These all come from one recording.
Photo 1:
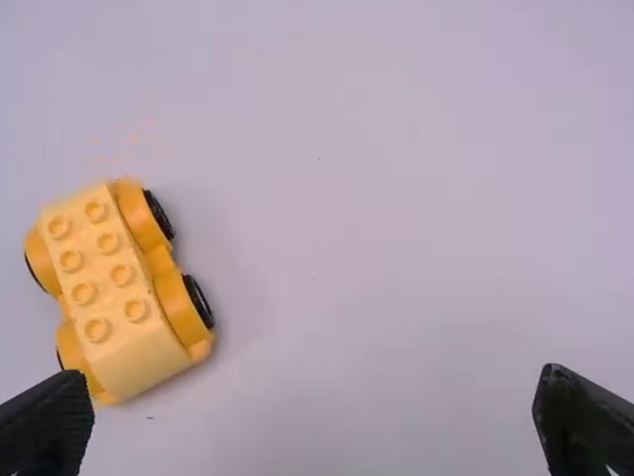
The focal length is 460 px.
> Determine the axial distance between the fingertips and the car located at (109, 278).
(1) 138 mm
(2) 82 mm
2
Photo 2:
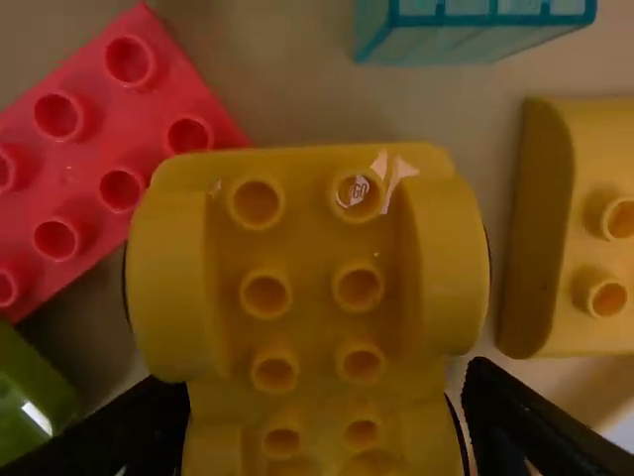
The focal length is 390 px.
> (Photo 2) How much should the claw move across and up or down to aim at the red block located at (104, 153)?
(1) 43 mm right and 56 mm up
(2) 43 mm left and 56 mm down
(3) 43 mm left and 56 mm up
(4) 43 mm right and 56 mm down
3
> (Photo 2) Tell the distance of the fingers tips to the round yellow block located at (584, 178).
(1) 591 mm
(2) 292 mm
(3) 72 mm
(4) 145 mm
3
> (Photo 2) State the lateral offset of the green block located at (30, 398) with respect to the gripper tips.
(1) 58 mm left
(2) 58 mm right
1
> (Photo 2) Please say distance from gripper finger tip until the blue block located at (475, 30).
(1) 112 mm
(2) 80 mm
2
